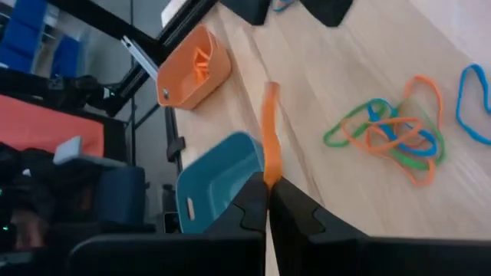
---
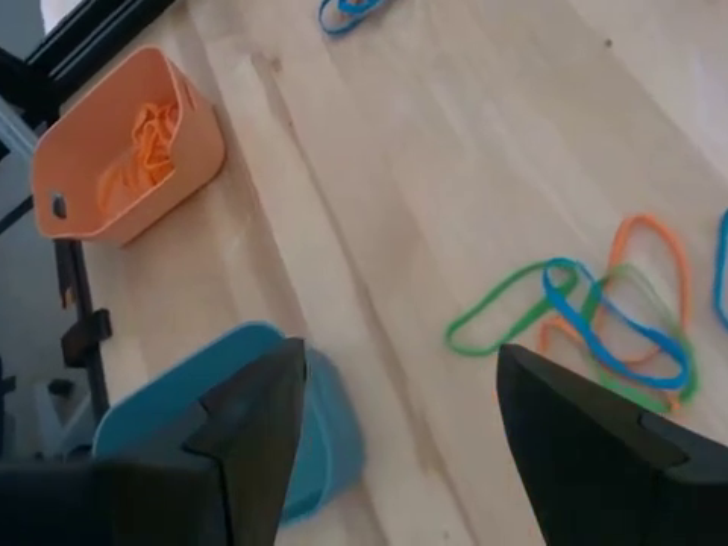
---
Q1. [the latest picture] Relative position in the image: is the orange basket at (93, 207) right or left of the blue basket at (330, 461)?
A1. Left

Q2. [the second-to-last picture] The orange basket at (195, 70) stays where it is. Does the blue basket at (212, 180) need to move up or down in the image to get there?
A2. Up

